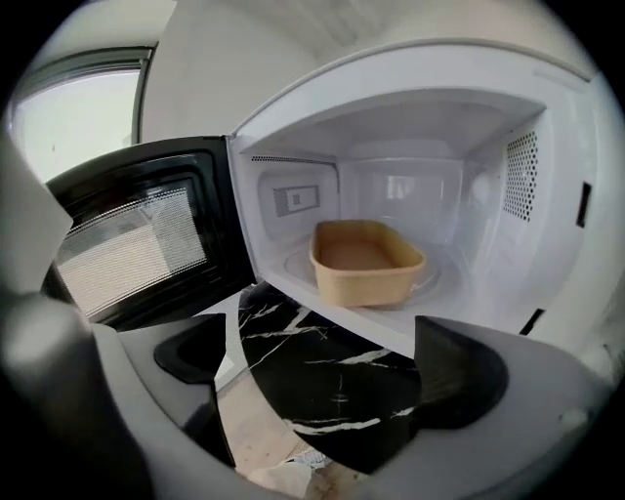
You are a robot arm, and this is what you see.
Q: How far away from the viewer does the black marble worktop @ (x=283, y=327) sit?
(a) 295 mm
(b) 178 mm
A: (b)
Q: Any idea how far the surface at (x=354, y=205) is from the black marble worktop @ (x=283, y=327)?
(a) 173 mm
(b) 324 mm
A: (b)
Q: Which has more distance from the camera: the surface at (x=417, y=172) or the surface at (x=253, y=129)?
(a) the surface at (x=417, y=172)
(b) the surface at (x=253, y=129)
A: (a)
Q: Depth to the surface at (x=371, y=315), please.
(a) 254 mm
(b) 130 mm
(c) 67 mm
A: (b)
Q: What's the spatial distance between the surface at (x=355, y=157) and the surface at (x=253, y=129)?
(a) 241 mm
(b) 358 mm
(c) 791 mm
(d) 532 mm
A: (a)
